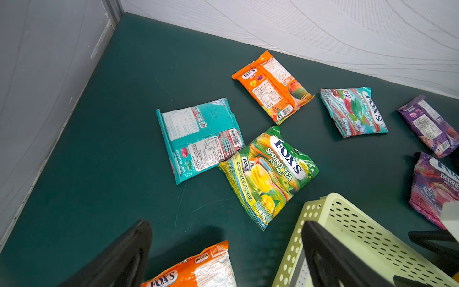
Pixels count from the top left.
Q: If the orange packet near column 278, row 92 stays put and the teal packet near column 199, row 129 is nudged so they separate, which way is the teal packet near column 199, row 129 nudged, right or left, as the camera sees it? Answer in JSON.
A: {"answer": "left"}
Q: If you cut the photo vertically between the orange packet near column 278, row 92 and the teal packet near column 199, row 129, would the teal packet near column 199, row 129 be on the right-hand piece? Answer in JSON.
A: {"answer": "no"}
